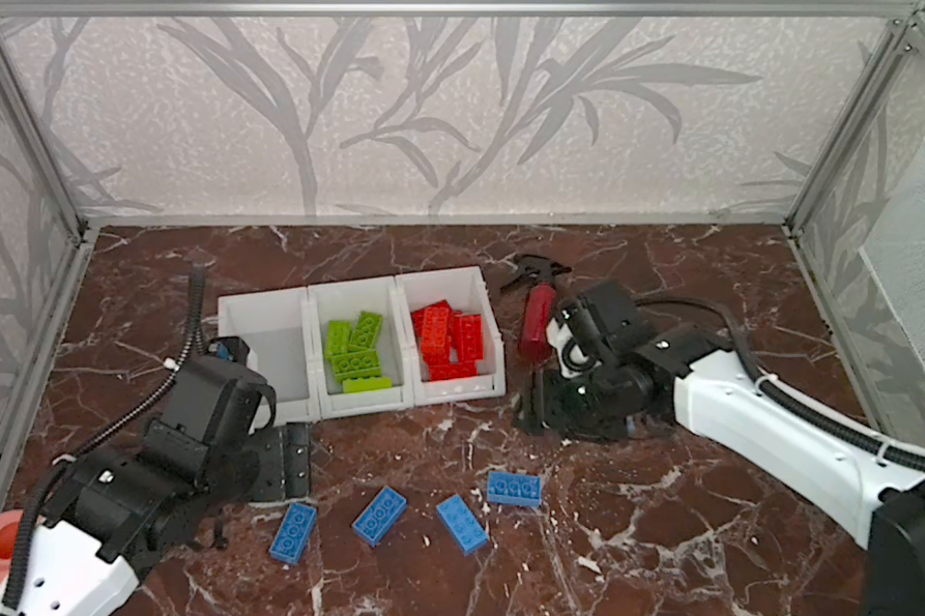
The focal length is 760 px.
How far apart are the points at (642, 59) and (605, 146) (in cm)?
15.2
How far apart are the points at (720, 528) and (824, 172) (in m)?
0.60
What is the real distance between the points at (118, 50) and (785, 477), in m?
0.94
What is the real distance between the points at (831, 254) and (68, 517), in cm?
116.6
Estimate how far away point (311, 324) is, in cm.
101.0
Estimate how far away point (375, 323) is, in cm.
106.6
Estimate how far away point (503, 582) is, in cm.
86.8
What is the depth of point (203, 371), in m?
0.56
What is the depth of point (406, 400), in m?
0.98
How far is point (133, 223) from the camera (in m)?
1.25
